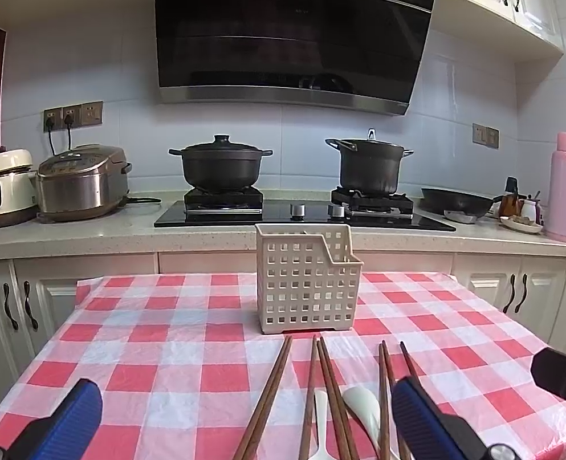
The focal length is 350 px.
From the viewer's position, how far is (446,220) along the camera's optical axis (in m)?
1.081

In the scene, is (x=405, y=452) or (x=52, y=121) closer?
(x=405, y=452)

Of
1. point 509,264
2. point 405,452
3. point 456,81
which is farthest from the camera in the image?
point 456,81

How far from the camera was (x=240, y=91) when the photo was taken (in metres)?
1.152

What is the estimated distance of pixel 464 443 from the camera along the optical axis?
6.9cm

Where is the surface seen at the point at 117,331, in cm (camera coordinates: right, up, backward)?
(-24.9, -14.9, -47.4)

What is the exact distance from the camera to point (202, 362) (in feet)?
1.351

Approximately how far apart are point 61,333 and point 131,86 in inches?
40.70

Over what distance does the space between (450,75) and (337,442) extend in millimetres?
1589

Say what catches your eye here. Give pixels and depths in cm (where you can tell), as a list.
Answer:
- cream perforated utensil basket (307, 285): 49.1 cm
- kitchen counter (112, 236): 69.4 cm
- red-checked table (158, 365): 39.7 cm
- pink flask (565, 188)

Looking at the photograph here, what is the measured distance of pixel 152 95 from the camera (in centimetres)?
119.2

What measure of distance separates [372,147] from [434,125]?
61.4 cm

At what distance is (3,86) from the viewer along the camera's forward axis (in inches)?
41.22

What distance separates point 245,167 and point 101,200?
16.77 inches

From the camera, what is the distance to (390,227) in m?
0.865

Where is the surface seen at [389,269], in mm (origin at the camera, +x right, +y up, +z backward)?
(259, -90, -823)

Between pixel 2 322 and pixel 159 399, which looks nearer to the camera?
pixel 159 399

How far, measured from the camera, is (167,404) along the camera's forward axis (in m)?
0.324
